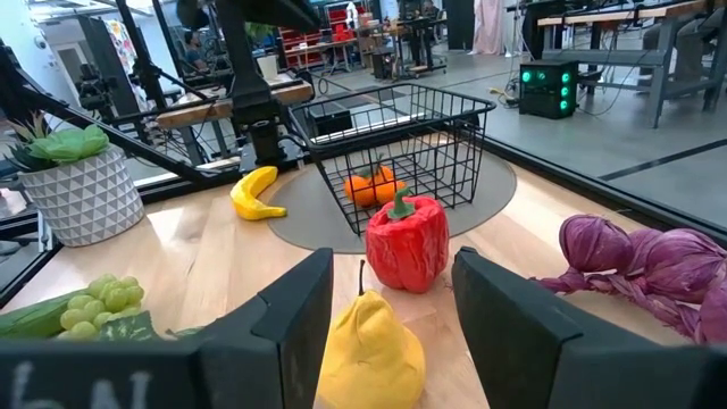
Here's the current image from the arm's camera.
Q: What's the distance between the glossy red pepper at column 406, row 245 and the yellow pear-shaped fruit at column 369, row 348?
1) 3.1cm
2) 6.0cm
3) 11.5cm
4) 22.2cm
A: 3)
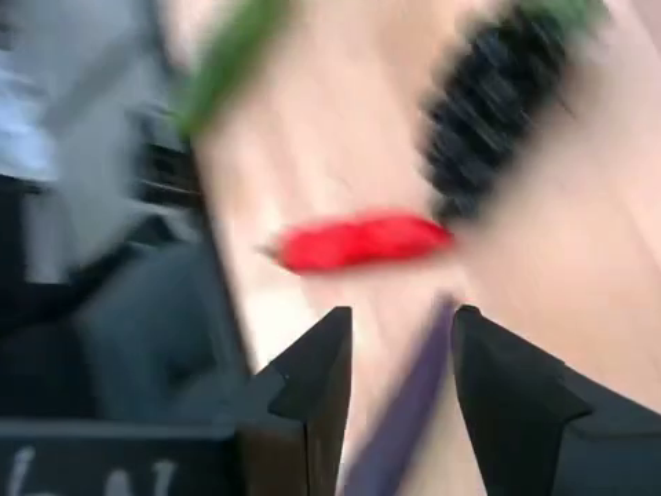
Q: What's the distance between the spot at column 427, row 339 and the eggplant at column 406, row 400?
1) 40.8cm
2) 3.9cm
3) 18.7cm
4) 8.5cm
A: 2)
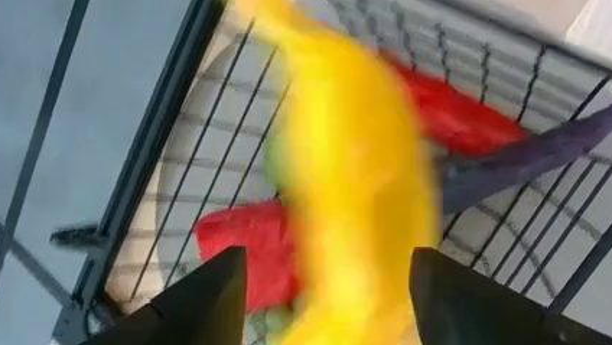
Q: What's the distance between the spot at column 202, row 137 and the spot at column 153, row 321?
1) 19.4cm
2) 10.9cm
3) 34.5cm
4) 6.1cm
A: 3)
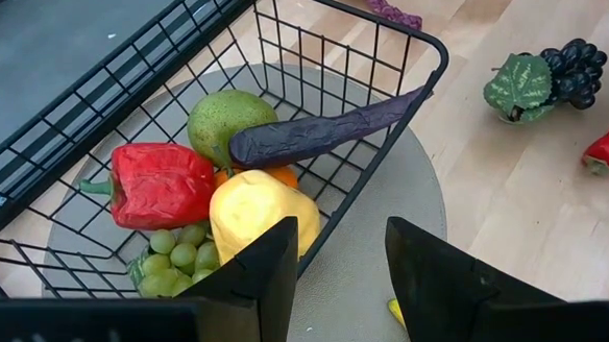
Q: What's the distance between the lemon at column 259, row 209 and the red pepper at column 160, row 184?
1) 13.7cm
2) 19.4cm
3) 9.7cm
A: 3)
